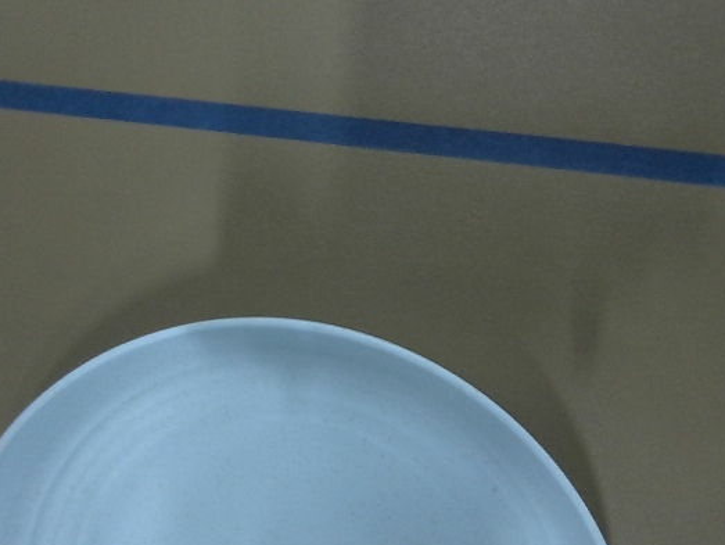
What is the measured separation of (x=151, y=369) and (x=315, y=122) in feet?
0.319

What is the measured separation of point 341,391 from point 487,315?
5.5cm

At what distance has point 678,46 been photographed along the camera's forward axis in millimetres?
200

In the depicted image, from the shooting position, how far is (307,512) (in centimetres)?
22.1

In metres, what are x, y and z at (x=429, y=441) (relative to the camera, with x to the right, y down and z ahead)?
(0.022, 0.055, 0.209)

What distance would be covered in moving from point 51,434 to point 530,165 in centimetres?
18.0

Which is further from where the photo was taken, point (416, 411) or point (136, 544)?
point (136, 544)

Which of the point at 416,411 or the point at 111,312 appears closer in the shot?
the point at 416,411

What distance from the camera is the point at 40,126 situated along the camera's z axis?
0.229 m

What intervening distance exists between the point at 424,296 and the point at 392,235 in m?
0.024

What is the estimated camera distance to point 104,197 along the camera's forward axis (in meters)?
0.229

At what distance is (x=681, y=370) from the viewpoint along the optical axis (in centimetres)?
21.0

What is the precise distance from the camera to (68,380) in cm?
20.5

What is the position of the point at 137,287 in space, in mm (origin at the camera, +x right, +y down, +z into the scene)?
(-80, 5, 231)

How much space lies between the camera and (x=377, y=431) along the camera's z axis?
0.698 ft

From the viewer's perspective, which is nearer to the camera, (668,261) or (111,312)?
(668,261)

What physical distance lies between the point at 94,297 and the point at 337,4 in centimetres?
13.3

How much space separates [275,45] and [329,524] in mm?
164

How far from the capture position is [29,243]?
0.234m

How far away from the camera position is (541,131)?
208 mm

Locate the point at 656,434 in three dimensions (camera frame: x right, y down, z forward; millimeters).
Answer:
(98, 54, 213)
